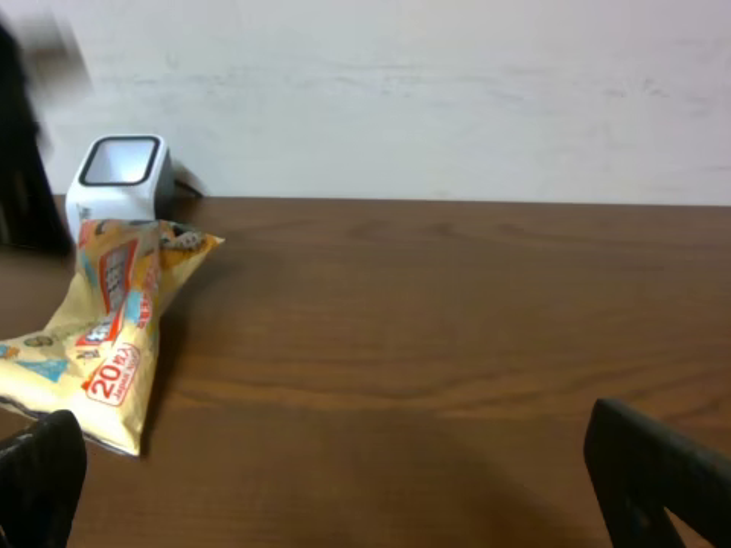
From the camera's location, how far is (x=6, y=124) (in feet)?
0.702

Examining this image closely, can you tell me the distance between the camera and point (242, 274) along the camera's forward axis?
45.5 centimetres

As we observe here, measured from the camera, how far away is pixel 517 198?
2.024 ft

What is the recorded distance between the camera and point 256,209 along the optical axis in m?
0.579

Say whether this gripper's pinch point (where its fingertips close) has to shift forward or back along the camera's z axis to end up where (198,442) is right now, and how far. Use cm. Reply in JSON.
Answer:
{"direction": "forward", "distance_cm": 19.8}

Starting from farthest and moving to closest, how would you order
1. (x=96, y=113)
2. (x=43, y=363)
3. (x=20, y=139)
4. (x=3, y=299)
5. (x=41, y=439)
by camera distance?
(x=96, y=113) → (x=3, y=299) → (x=43, y=363) → (x=20, y=139) → (x=41, y=439)

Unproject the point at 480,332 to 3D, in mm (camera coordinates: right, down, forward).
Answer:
(88, 46, 393)

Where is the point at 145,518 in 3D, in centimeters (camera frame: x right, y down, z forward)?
(-11.6, 12.9, 25.0)

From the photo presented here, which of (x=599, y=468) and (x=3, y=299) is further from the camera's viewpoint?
(x=3, y=299)

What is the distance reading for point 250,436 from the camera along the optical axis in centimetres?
29.8

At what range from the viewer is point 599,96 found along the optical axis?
0.556 metres

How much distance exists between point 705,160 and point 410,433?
516mm

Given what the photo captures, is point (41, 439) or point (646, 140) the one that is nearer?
point (41, 439)

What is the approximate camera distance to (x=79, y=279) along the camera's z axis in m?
0.368

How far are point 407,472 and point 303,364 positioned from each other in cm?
10.9

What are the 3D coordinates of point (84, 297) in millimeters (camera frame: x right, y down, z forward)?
(-215, 18, 360)

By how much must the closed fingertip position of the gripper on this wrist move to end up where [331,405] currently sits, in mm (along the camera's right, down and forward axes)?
(-15, 52, 228)

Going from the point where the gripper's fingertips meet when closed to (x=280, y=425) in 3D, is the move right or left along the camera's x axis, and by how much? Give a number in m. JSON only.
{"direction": "left", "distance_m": 0.045}

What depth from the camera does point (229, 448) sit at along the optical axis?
0.949 ft

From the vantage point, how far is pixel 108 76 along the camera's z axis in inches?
21.03

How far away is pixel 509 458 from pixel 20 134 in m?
0.312

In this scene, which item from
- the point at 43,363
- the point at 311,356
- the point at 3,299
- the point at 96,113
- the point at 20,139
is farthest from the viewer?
the point at 96,113

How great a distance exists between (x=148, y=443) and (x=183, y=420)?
2.5 cm

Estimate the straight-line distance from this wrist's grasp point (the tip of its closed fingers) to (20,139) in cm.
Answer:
22.7

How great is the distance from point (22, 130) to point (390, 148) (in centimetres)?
41.6

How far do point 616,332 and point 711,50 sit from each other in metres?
0.347

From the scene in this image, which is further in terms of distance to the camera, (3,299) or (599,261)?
(599,261)
